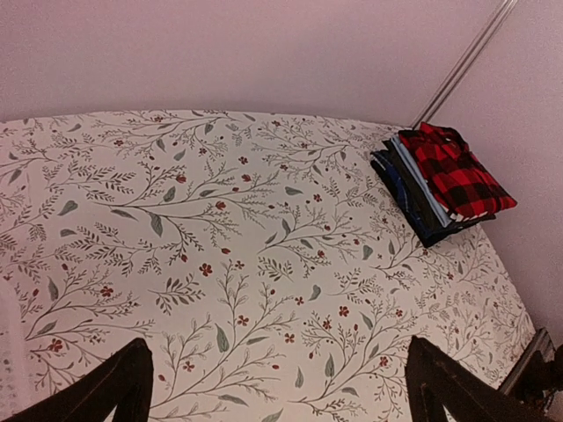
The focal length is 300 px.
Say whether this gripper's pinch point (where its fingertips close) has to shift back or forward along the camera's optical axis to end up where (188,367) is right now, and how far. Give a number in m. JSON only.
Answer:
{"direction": "forward", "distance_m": 0.194}

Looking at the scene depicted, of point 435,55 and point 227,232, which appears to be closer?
point 227,232

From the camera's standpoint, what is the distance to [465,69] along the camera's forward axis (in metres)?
0.698

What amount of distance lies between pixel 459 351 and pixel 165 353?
46.9 centimetres

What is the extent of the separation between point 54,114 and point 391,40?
70.9 centimetres

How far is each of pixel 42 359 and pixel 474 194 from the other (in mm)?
698

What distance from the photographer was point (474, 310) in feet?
1.601

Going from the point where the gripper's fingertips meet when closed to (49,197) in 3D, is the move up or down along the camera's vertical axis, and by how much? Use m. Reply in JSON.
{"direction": "up", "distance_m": 0.065}

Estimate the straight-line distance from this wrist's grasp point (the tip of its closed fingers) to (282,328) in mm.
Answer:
279

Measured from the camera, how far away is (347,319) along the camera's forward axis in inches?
15.42

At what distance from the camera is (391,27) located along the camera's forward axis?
0.542m

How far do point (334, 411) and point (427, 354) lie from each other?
0.306 meters

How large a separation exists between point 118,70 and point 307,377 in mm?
543

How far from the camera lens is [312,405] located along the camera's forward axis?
0.303m

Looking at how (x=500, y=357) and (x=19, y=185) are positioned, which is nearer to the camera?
(x=19, y=185)

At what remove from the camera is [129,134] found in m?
0.452

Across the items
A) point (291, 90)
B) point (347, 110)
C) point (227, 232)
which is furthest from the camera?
point (347, 110)

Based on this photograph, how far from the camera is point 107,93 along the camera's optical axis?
1.467 feet

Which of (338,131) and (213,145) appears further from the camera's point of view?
(338,131)

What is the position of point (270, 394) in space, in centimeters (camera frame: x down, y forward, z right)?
(21.5, 29.8, -0.9)

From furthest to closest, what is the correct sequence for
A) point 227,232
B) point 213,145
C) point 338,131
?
point 338,131 → point 213,145 → point 227,232

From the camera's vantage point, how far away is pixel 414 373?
0.084 m

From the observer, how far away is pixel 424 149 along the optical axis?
1.715 feet

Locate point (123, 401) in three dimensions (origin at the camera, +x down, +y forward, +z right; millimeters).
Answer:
(64, 76, -51)

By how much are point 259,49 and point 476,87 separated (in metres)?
0.638

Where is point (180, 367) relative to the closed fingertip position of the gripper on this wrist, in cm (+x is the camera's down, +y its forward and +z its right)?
(12.4, 19.0, -10.7)

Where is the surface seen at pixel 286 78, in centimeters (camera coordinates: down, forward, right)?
(-26.4, 58.1, 1.6)
